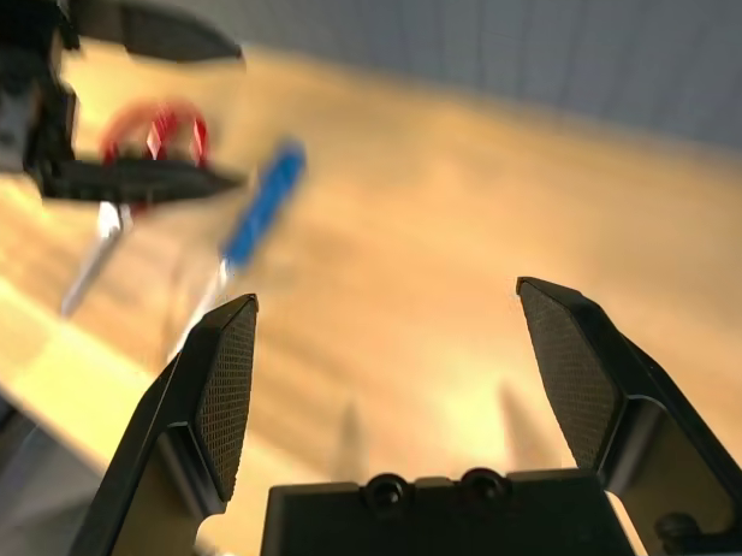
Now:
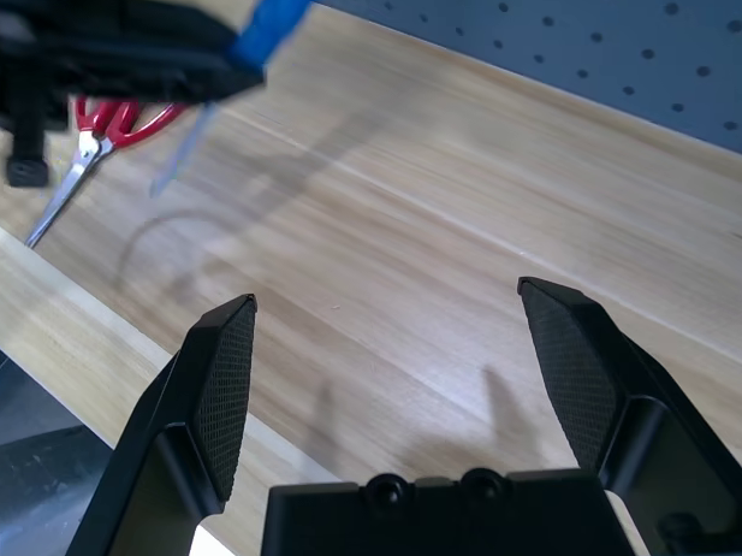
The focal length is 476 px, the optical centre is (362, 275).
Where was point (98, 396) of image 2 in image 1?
hidden
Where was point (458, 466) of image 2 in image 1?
hidden
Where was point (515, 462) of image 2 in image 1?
hidden
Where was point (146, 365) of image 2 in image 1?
hidden
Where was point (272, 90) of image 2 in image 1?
hidden
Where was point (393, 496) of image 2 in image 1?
on the gripper
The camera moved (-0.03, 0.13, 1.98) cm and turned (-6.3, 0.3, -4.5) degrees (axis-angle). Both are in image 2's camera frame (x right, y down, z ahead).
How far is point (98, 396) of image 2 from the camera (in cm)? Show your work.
In image 1: hidden, so can't triangulate
Estimated depth ≈ 25.1 cm
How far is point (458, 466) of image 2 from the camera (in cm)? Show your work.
In image 1: hidden, so can't triangulate
Estimated depth ≈ 22.5 cm
